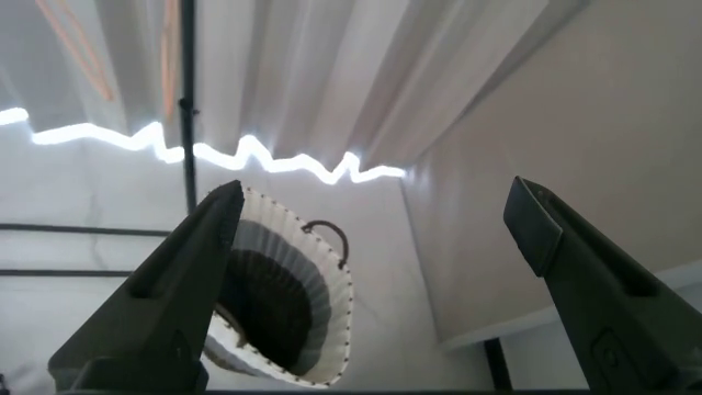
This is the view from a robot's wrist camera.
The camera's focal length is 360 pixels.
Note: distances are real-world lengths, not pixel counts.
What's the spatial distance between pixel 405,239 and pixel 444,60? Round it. Approximately 0.7 metres
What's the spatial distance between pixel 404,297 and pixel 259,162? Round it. Approximately 0.8 metres
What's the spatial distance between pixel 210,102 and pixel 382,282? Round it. Approximately 0.9 metres
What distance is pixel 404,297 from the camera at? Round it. Approximately 1.4 metres
